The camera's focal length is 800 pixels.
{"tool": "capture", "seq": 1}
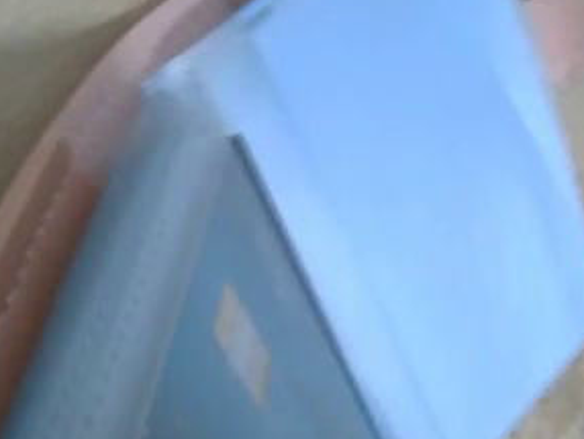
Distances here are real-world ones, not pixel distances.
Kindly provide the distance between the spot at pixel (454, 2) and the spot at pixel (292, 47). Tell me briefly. It comes to 3.5 cm.
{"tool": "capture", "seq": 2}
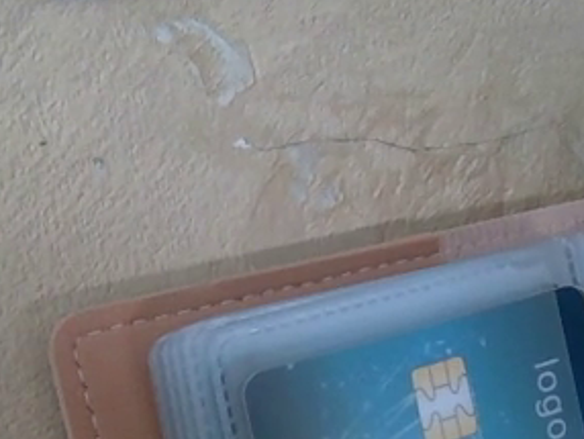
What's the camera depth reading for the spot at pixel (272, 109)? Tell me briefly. It's 11.9 cm away.
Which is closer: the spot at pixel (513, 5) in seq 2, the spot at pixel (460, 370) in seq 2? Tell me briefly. I'd say the spot at pixel (460, 370) in seq 2.
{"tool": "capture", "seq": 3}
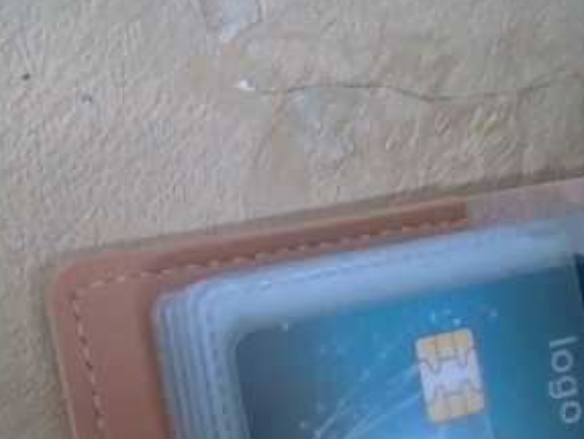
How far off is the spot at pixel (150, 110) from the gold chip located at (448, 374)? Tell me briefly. Just about 5.0 cm.
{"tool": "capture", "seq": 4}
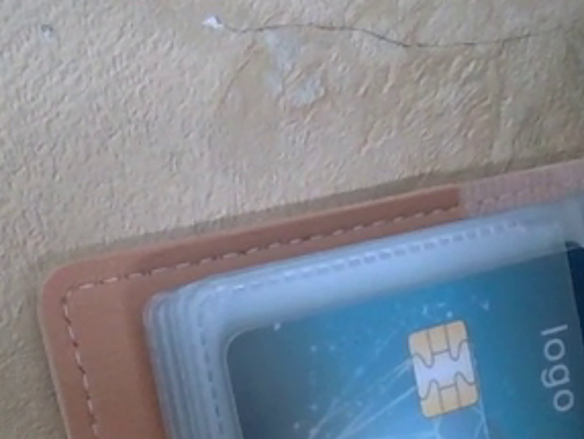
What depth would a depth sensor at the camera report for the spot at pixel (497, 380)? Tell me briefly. 10.2 cm, roughly.
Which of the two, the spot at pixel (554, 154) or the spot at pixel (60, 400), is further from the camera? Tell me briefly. The spot at pixel (554, 154), I'd say.
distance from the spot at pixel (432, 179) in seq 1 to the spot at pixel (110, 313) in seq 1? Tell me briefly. roughly 7.8 cm
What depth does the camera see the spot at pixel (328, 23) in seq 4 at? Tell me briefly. Close to 11.1 cm.
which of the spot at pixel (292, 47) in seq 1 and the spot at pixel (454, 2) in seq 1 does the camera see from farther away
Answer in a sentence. The farther one is the spot at pixel (454, 2) in seq 1.
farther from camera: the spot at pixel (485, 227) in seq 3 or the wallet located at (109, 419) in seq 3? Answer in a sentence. The spot at pixel (485, 227) in seq 3 is the more distant one.
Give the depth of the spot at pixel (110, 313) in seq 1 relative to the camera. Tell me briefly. Maybe 6.6 cm.
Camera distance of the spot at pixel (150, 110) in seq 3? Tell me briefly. Roughly 10.3 cm from the viewpoint.
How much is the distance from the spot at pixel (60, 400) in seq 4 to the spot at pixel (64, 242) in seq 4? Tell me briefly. That's roughly 1.9 cm.
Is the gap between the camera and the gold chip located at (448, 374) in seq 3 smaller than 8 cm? No
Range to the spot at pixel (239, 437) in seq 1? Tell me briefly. Roughly 7.6 cm from the viewpoint.
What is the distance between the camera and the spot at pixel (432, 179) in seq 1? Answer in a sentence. The spot at pixel (432, 179) in seq 1 sits about 13.3 cm away.
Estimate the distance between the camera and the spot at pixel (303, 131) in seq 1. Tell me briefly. Maybe 11.3 cm.
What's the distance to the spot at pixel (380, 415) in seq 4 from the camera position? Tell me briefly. The depth is 9.7 cm.
